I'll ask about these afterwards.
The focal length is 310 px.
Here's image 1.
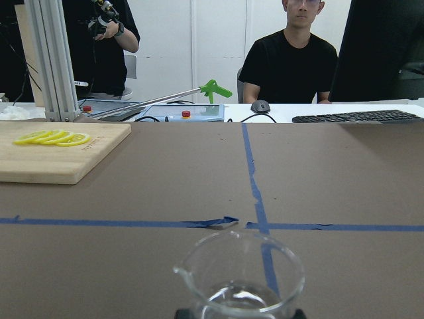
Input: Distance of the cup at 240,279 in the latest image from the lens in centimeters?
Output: 22.0 cm
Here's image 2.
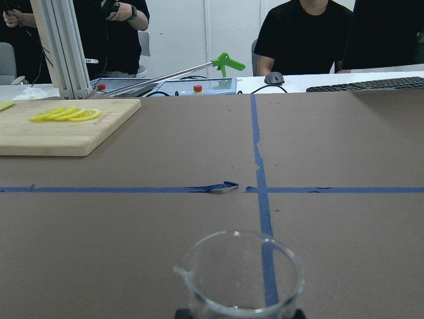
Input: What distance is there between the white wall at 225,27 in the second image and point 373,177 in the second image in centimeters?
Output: 230.2 cm
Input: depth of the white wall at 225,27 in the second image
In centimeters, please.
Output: 239.6 cm
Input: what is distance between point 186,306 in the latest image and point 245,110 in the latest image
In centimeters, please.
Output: 43.3 cm
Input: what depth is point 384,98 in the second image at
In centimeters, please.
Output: 62.0 cm
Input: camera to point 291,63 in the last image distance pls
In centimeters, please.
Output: 155.9 cm
